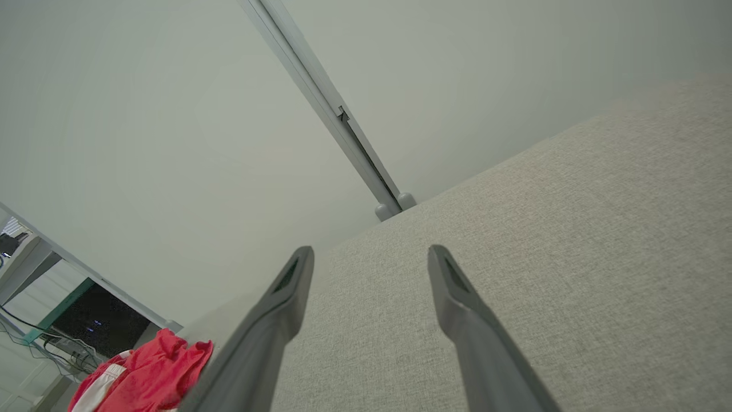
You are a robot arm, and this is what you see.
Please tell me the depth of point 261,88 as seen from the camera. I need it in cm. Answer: approximately 62.4 cm
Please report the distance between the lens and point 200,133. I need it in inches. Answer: approximately 26.9 in
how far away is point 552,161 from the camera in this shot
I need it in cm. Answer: approximately 31.6 cm
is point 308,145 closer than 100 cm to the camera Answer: yes
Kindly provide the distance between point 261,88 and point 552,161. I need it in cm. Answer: approximately 57.7 cm
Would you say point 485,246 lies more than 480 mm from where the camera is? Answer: no
